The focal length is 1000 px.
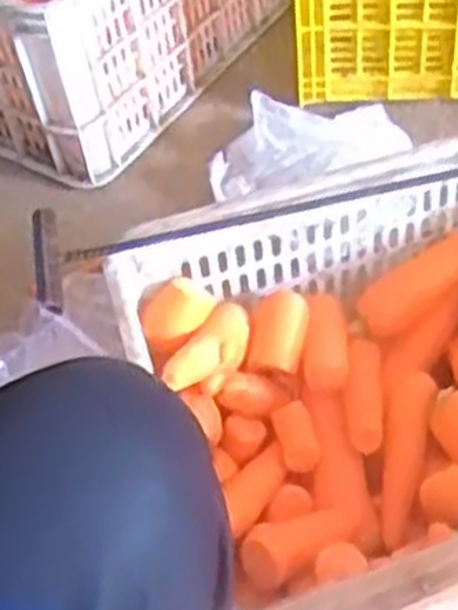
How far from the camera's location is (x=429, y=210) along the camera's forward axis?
36.21 inches

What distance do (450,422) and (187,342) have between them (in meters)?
0.229

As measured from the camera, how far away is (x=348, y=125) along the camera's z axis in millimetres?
1334

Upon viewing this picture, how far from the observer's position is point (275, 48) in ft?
4.865

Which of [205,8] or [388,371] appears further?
[205,8]

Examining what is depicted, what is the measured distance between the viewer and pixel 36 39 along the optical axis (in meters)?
1.154

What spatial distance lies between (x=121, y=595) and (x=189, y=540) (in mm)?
46

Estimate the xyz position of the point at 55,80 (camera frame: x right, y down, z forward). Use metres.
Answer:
(-0.204, -0.266, 1.191)

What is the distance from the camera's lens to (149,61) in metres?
1.278

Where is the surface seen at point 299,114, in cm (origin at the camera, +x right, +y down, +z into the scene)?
(8.8, -24.0, 124.8)

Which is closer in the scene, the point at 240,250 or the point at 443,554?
the point at 443,554

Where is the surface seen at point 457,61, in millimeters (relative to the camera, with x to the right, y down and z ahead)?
(296, -317, 1263)

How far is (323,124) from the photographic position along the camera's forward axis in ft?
4.088

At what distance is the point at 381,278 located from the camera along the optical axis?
95.1cm

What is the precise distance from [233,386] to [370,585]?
29.6 centimetres

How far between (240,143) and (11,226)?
0.997 feet

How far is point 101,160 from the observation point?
1300 mm

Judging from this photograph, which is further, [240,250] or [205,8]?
[205,8]

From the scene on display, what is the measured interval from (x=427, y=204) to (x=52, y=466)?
547mm

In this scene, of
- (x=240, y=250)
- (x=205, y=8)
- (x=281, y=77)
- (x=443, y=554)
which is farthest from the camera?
(x=281, y=77)

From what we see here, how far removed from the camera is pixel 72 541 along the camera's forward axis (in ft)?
1.412

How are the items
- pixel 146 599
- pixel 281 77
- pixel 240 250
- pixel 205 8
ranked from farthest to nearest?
pixel 281 77
pixel 205 8
pixel 240 250
pixel 146 599

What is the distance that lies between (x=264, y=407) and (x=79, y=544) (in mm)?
474
